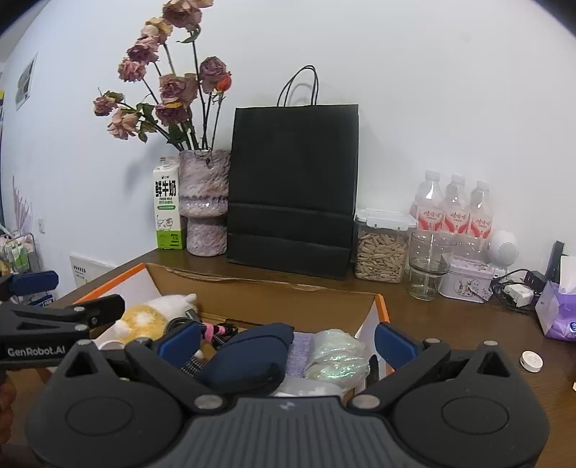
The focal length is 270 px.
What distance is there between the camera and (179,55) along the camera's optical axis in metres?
0.549

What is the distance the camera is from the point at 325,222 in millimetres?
487

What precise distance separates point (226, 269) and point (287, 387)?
0.375 meters

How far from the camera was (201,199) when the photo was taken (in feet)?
1.775

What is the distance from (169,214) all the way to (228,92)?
0.338 meters

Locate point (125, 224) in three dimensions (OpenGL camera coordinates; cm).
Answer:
(-56.5, 12.5, -80.0)

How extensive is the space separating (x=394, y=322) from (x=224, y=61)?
700 mm

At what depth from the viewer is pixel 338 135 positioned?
0.426 meters

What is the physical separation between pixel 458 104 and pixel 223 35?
60.2cm

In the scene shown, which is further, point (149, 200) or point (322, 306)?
point (149, 200)

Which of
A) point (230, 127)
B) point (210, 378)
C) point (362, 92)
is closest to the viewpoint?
point (210, 378)

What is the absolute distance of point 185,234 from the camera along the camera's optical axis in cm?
64.5

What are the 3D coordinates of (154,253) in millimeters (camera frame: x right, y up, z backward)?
(-333, 17, -607)

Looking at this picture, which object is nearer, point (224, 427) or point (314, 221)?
point (224, 427)

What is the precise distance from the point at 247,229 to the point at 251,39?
1.599ft

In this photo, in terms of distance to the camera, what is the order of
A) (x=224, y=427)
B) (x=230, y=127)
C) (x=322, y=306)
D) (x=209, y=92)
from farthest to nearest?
(x=230, y=127), (x=209, y=92), (x=322, y=306), (x=224, y=427)

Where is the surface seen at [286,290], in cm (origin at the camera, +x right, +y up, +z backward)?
(-0.2, -3.6, -32.0)

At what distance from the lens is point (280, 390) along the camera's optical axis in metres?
0.187

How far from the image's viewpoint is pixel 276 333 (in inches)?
9.54

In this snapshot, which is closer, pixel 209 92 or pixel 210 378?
pixel 210 378

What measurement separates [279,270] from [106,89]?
91.0 cm

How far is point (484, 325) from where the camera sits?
34.4 cm

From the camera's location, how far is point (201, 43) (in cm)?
52.3
